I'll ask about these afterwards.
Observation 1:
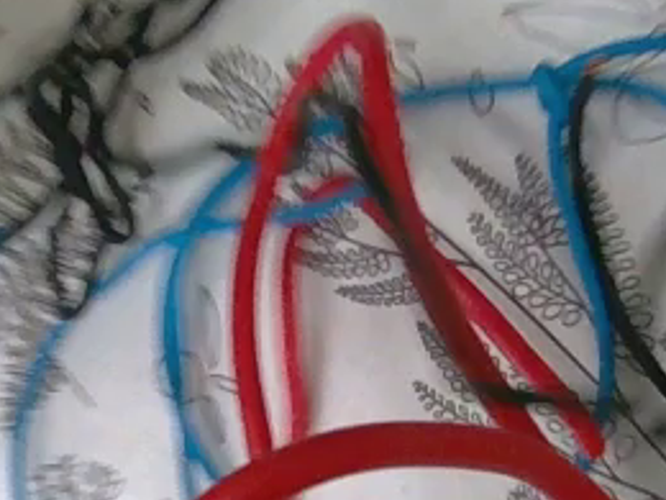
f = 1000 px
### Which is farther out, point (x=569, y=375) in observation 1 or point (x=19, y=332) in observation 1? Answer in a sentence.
Of point (x=569, y=375) in observation 1 and point (x=19, y=332) in observation 1, the camera is farther from point (x=19, y=332) in observation 1.

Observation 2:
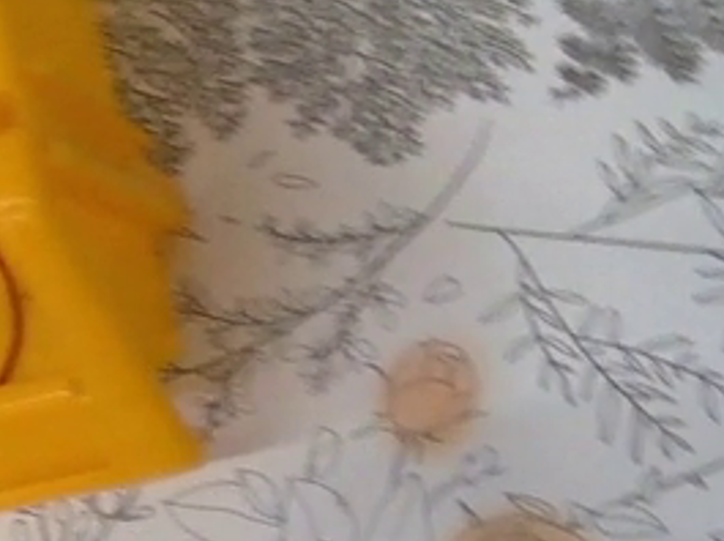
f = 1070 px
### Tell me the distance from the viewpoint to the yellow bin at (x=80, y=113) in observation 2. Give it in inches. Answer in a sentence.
From the lens, the yellow bin at (x=80, y=113) in observation 2 is about 7.1 inches away.

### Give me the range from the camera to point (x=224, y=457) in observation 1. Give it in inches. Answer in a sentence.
Point (x=224, y=457) in observation 1 sits 5.7 inches from the camera.

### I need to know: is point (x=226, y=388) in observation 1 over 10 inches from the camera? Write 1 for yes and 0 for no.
0

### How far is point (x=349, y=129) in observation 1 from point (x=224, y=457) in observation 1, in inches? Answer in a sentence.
Measured point to point, point (x=349, y=129) in observation 1 and point (x=224, y=457) in observation 1 are 2.0 inches apart.

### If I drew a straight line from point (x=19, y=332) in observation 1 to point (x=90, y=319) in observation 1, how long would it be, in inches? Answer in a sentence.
The distance from point (x=19, y=332) in observation 1 to point (x=90, y=319) in observation 1 is 0.5 inches.

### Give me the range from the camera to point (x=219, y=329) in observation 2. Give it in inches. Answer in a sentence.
The picture puts point (x=219, y=329) in observation 2 at a depth of 8.9 inches.

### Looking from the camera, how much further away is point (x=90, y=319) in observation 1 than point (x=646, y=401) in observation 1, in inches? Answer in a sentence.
The depth of point (x=90, y=319) in observation 1 minus the depth of point (x=646, y=401) in observation 1 comes out to 1.0 inches.

